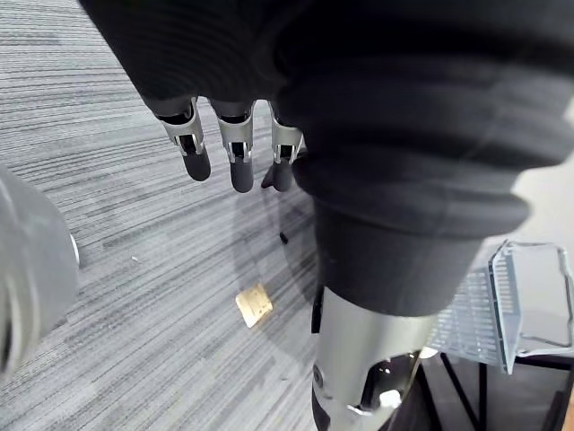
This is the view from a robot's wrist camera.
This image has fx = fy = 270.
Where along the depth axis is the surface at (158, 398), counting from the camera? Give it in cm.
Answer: 57.4cm
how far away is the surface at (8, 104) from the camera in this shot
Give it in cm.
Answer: 46.8cm
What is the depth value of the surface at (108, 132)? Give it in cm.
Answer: 57.0cm
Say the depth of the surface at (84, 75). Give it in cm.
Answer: 54.9cm
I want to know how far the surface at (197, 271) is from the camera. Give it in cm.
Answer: 66.4cm
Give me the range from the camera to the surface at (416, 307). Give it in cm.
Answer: 6.4cm
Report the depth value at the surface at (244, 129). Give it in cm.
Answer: 14.3cm
